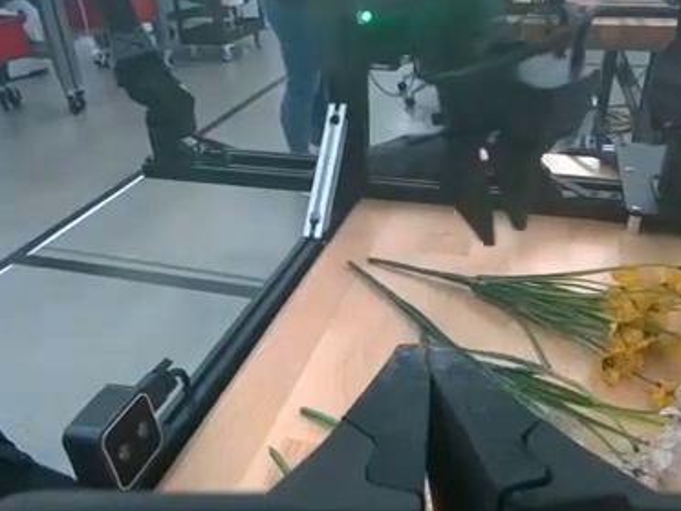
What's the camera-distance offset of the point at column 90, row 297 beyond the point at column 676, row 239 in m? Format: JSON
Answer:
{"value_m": 1.43}
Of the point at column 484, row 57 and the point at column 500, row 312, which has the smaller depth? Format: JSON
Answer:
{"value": "point at column 484, row 57"}
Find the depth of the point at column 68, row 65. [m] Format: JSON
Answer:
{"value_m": 3.70}
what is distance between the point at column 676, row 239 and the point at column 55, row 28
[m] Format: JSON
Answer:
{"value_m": 3.86}
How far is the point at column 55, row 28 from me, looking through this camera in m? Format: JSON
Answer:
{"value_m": 3.61}
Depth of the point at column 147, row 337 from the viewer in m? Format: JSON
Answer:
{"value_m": 1.79}
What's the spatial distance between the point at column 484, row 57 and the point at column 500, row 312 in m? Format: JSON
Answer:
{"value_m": 0.20}
